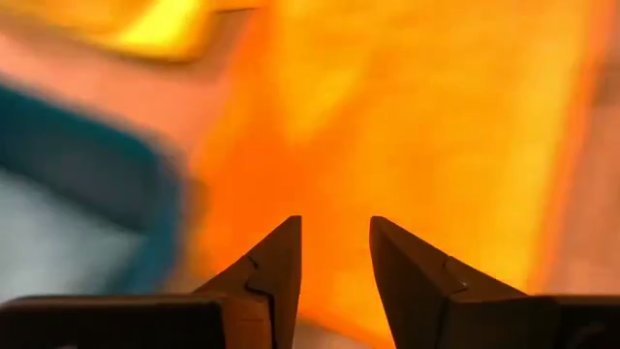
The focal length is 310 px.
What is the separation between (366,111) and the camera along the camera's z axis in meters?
0.18

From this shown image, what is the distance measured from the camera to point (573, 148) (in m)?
0.18

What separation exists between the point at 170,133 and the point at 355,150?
0.341ft

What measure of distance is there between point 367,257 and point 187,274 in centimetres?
9.6

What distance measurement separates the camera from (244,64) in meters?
0.18

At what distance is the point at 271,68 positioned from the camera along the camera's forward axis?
0.18 m

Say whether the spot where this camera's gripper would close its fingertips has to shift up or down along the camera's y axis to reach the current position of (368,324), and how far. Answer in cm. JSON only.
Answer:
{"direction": "down", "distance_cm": 5.8}

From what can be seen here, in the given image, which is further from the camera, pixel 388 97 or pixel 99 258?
pixel 388 97

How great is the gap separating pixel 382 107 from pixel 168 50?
4.91 inches

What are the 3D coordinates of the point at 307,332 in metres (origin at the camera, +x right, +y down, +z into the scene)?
(-0.003, 0.080, 0.162)

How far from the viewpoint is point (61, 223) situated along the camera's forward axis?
14.7cm

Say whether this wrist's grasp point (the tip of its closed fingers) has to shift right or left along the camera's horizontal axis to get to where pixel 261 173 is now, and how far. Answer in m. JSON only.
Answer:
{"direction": "left", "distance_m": 0.039}

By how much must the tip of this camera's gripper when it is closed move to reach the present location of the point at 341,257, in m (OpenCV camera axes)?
(0.005, 0.024, 0.059)

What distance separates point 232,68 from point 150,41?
46 millimetres

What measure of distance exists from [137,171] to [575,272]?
25.1 cm

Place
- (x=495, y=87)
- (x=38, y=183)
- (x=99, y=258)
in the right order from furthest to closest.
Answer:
(x=495, y=87)
(x=38, y=183)
(x=99, y=258)

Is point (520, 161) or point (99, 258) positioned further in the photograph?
point (520, 161)

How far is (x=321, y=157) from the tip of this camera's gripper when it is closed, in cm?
7.4

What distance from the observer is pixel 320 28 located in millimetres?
188

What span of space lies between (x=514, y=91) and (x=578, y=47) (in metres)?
0.05

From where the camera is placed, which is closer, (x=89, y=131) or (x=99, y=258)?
(x=99, y=258)

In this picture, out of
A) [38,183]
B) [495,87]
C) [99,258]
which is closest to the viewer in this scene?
[99,258]

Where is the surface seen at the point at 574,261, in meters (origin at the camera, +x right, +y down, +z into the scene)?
(0.148, 0.047, 0.175)

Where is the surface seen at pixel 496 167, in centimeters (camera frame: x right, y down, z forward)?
(10.7, -0.6, 18.1)

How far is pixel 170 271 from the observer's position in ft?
0.54

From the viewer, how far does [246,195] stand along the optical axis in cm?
17.2

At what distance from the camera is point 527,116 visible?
18.7 centimetres
